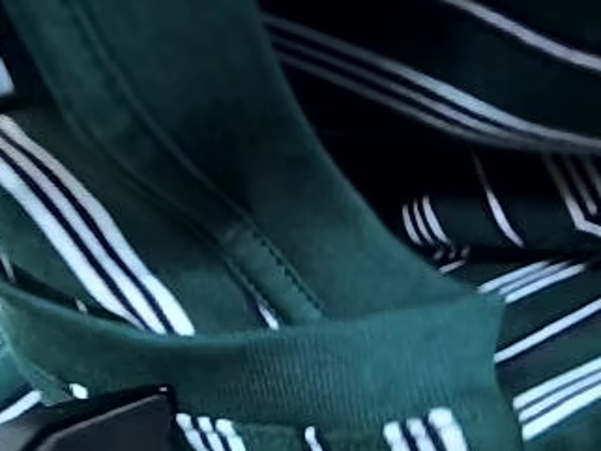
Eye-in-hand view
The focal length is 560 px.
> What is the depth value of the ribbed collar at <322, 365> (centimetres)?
Approximately 9.6cm.
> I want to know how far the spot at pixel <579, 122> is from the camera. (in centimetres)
10.3cm.
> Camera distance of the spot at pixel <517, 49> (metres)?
0.099m or so.
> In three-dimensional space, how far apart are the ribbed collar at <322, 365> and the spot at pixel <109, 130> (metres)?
Best guess: 0.049m.
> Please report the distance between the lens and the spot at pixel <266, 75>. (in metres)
It's about 0.089m away.
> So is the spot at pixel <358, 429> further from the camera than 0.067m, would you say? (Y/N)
Y
